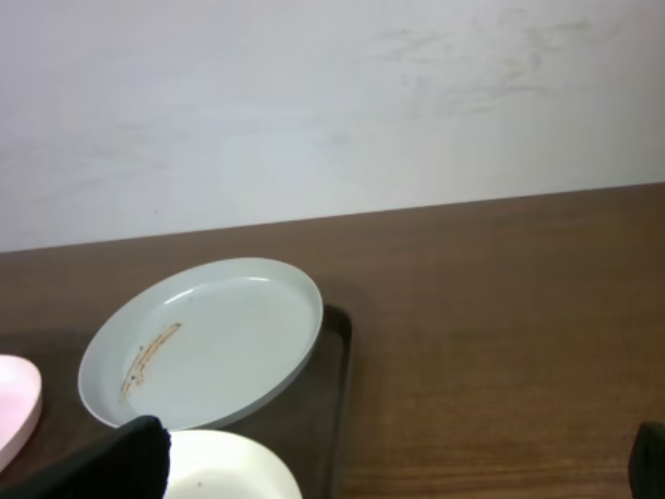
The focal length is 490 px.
Left or right of the claw is the bluish plate at x=207, y=358?
Left.
fingertips to the bluish plate at x=207, y=358, forward component along the tool axis only? (Unit: centimeters)
25 cm.
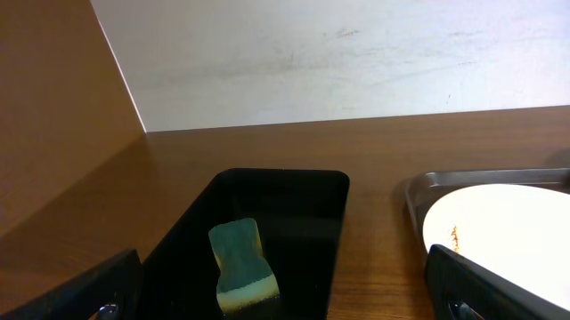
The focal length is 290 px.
Left or right of the claw is the sponge at x=242, y=266?
Left.
fingertips to the sponge at x=242, y=266, forward component along the tool axis only? (Unit: centimeters)
13 cm.
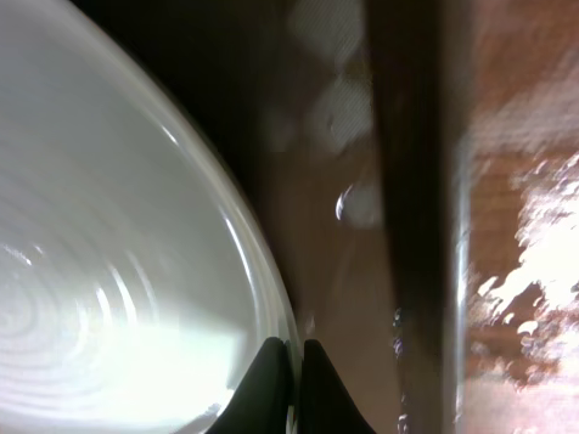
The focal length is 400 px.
Left or right of the claw is the plate at x=51, y=240?
Left.
fingertips to the plate at x=51, y=240, forward component along the tool axis only? (Unit: centimeters)
2 cm.
